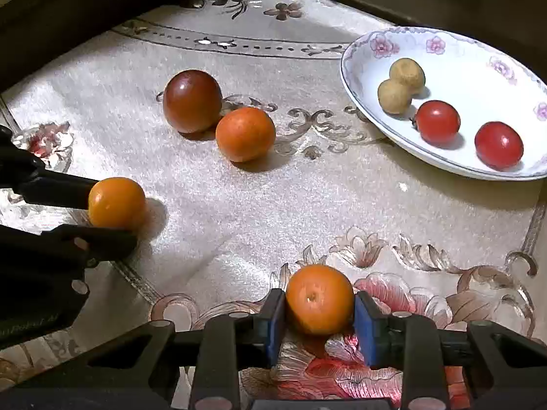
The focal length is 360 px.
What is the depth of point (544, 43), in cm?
26.1
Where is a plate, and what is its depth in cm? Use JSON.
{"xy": [488, 86], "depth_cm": 27.6}
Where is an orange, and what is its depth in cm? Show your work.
Position in the image: (319, 296)
Edge pixels: (320, 264), (320, 335)
Apparent size = 335 - 264 = 71 px
Real size ~ 2.7 cm
Distance = focal length * real size / apparent size = 360 * 2.7 / 71 = 13.7 cm
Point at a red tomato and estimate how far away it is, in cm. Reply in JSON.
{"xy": [499, 146], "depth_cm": 20.6}
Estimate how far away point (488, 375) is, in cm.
6.4
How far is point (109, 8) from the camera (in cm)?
29.5
